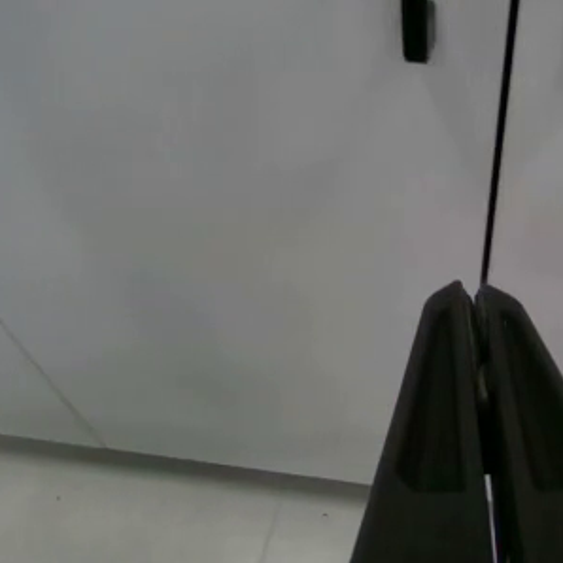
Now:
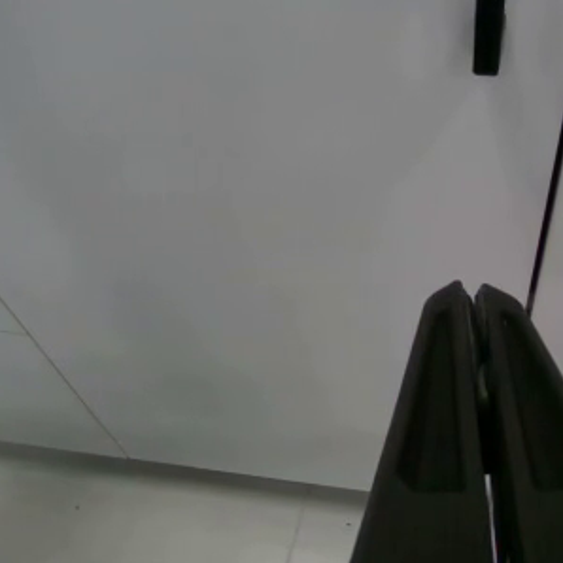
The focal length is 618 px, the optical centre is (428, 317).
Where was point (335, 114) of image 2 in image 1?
[279, 101]
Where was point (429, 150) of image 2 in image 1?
[372, 136]
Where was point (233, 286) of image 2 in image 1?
[195, 273]
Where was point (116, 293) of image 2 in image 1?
[82, 281]
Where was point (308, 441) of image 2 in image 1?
[280, 430]
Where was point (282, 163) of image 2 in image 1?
[233, 150]
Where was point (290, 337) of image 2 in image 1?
[253, 324]
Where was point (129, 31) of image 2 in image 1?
[77, 19]
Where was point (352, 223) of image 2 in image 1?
[304, 210]
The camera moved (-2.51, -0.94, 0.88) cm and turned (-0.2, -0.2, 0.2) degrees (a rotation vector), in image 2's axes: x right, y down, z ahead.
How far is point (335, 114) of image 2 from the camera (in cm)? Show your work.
Match in image 1: (279, 101)
Lens distortion: small
Without the rotation = (279, 101) rotated by (0.2, 0.2, -0.2) degrees = (280, 99)
Parallax in x = 280 − 335 = -55 px
Pixels from centre = 280 − 428 = -148 px
Depth = (focal length × move right − pixels from centre × move ahead) / parallax = (618 × (-2.51) − (-148) × 0.88) / (-55) = (-1551.18 − (-130.24)) / (-55) = -1420.94 / (-55) = 25.8 cm
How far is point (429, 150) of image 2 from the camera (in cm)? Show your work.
Match in image 1: (372, 136)
Lens distortion: small
Without the rotation = (372, 136) rotated by (0.2, 0.2, -0.2) degrees = (373, 134)
Parallax in x = 373 − 429 = -56 px
Pixels from centre = 373 − 428 = -55 px
Depth = (focal length × move right − pixels from centre × move ahead) / parallax = (618 × (-2.51) − (-55) × 0.88) / (-56) = (-1551.18 − (-48.4)) / (-56) = -1502.78 / (-56) = 26.8 cm
